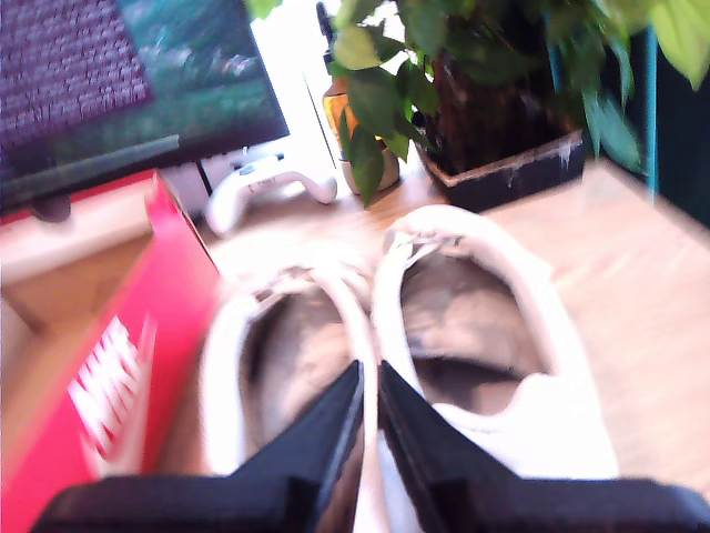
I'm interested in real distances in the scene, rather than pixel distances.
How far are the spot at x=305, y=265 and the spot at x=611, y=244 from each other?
9.2 inches.
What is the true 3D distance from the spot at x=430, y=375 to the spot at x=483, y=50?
11.1 inches.
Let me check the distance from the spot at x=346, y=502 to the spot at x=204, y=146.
16.0 inches.
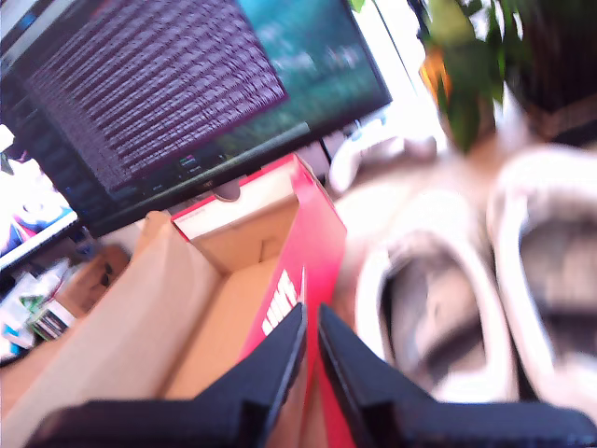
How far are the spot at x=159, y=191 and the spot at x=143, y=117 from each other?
4.4 inches.
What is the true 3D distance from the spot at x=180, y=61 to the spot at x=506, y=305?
17.1 inches.
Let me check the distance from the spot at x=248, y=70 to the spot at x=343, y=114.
4.6 inches.
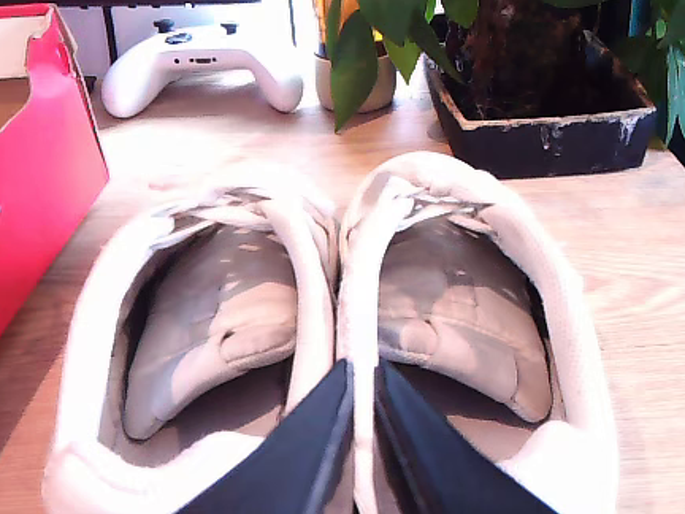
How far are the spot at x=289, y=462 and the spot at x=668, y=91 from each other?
17.6 inches.
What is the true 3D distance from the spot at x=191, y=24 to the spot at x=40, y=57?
9.3 inches.
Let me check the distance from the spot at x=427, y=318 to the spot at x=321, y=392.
5.9 inches.
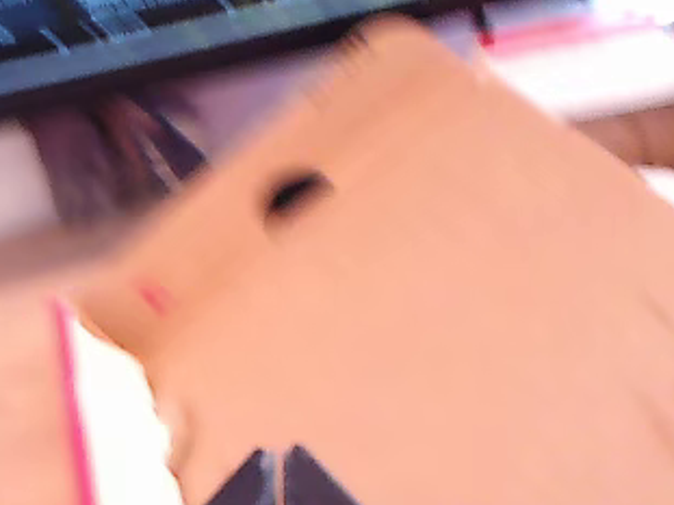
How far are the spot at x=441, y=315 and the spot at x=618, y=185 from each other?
2.8 inches.
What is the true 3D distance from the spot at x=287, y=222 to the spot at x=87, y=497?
6.2 inches.
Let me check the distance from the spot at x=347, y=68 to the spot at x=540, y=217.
5.3 inches.
